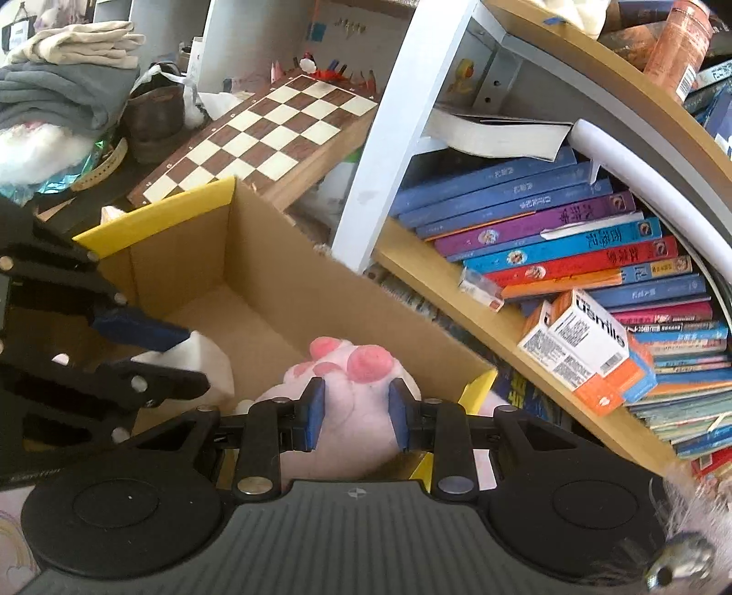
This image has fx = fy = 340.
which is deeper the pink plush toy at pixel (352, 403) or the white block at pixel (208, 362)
the white block
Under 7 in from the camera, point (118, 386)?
yes
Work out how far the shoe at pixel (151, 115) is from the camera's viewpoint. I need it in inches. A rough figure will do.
12 in
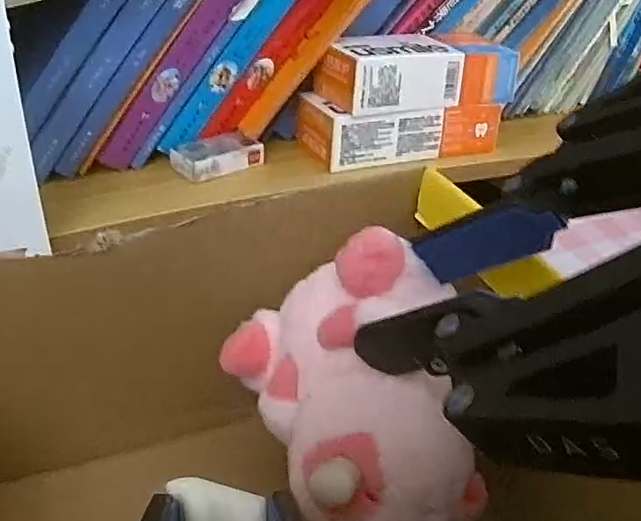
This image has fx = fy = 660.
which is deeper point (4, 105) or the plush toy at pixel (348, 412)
point (4, 105)
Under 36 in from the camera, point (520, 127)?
yes
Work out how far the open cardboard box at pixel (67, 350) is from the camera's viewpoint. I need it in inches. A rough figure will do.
9 in
